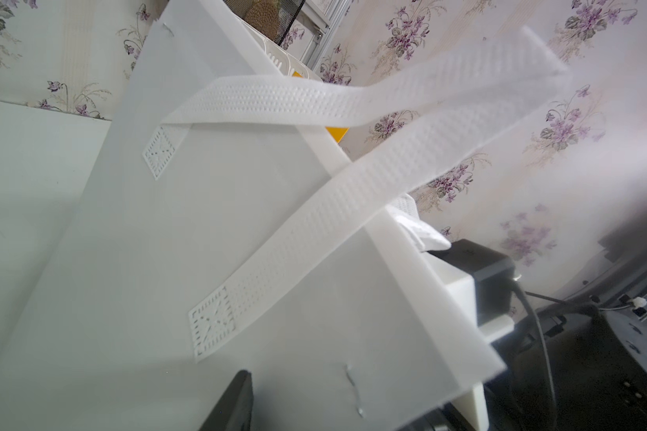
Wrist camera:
1. For alignment with the white strap handle, how should the TCP move across and up or down in its own frame in meters?
right by 0.049 m, up by 0.089 m
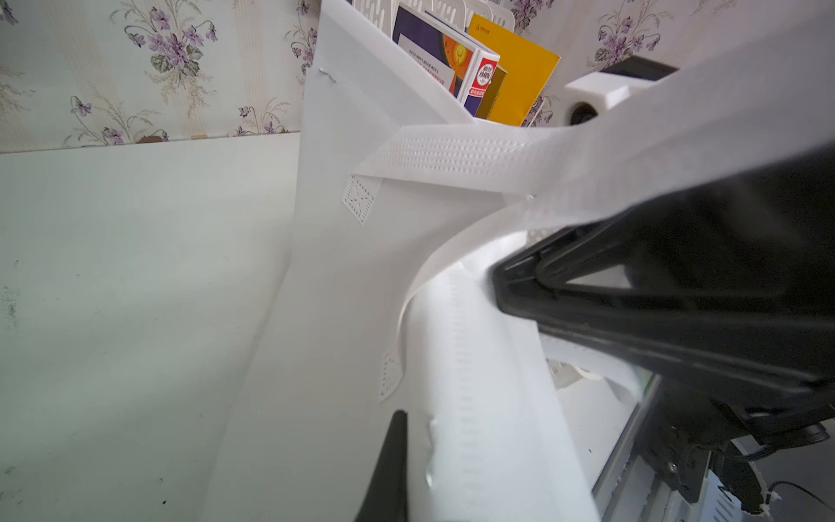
2. For alignment with the bag @ (422, 182), how should the TCP move across and up or down in its own frame in meters?
right by 0.004 m, up by 0.061 m
